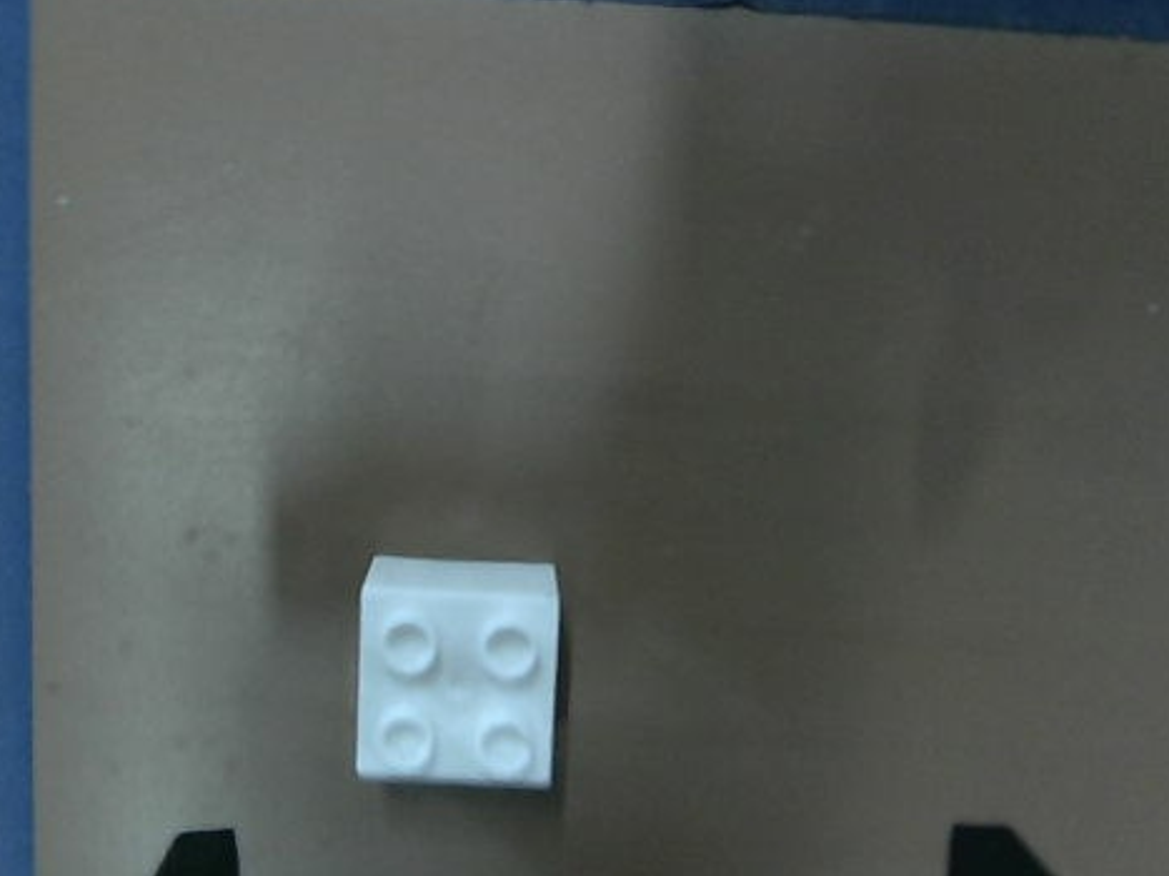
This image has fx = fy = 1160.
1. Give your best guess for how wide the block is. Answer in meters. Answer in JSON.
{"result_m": 0.032}
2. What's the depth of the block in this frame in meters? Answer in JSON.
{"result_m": 0.189}
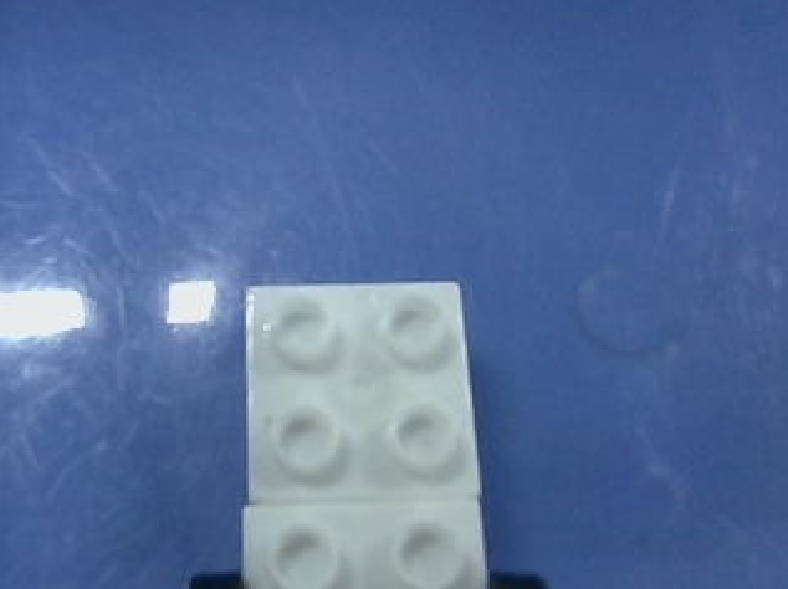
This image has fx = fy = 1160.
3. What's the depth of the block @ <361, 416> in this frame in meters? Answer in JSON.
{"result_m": 0.163}
